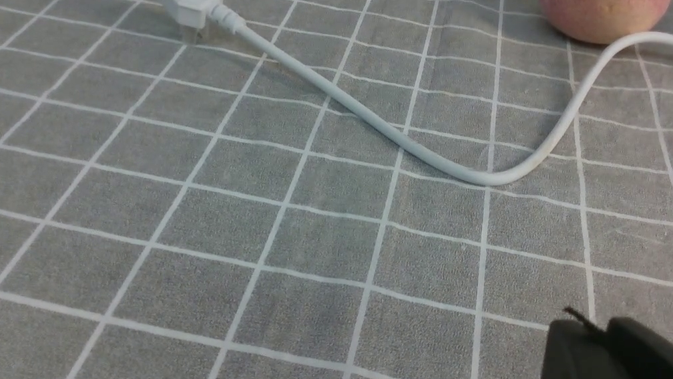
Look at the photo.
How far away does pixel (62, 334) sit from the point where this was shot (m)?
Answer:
about 0.224 m
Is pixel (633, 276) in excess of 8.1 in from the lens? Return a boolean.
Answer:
true
